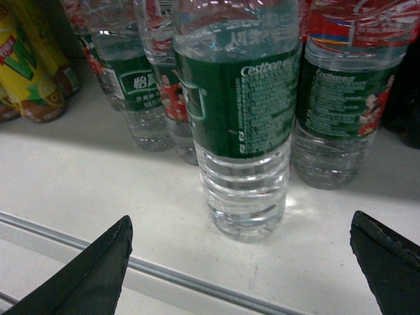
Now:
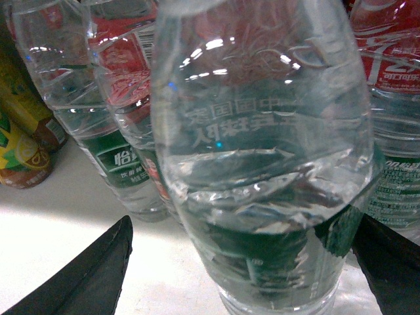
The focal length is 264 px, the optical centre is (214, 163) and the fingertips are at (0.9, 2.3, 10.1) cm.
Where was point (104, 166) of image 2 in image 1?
[124, 88]
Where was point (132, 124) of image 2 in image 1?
[158, 43]
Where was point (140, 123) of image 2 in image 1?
[165, 44]
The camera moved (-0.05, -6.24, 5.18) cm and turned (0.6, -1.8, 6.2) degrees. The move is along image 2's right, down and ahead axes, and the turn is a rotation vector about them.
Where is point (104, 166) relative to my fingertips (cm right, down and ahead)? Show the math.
Match in image 1: (124, 88)
Lens distortion: small
Corrected for the turn = (124, 88) rotated by (-0.6, 1.8, -6.2) degrees = (126, 101)
Parallax in y = 101 - 166 = -65 px
Pixels from centre = 101 - 163 = -62 px
Depth = (focal length · move down - pixels from centre · move ahead) / parallax = (264 · (-6.24) - (-62) · 5.18) / (-65) = (-1647.36 - (-321.16)) / (-65) = -1326.2 / (-65) = 20.4 cm
Right of the camera = (x - centre x) · depth / focal length = (104 - 214) · 20.4 / 264 = -8.5 cm
Down from the camera = (y - centre y) · depth / focal length = (166 - 163) · 20.4 / 264 = 0.2 cm
Offset = (right, down, depth) - fingertips = (-8.5, 0.2, 20.4) - (0.9, 2.3, 10.1) = (-9.4, -2.1, 10.3) cm
Would closing now pinch that exact spot? no
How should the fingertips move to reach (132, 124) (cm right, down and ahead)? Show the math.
Match in image 1: (158, 43)
Lens distortion: small
Corrected for the turn = (158, 43) rotated by (-0.6, 1.8, -6.2) degrees = (155, 53)
Parallax in y = 53 - 124 = -71 px
Pixels from centre = 53 - 163 = -110 px
Depth = (focal length · move down - pixels from centre · move ahead) / parallax = (264 · (-6.24) - (-110) · 5.18) / (-71) = (-1647.36 - (-569.8)) / (-71) = -1077.56 / (-71) = 15.2 cm
Right of the camera = (x - centre x) · depth / focal length = (132 - 214) · 15.2 / 264 = -4.7 cm
Down from the camera = (y - centre y) · depth / focal length = (124 - 163) · 15.2 / 264 = -2.2 cm
Offset = (right, down, depth) - fingertips = (-4.7, -2.2, 15.2) - (0.9, 2.3, 10.1) = (-5.6, -4.5, 5.1) cm
Would closing now pinch that exact spot? no
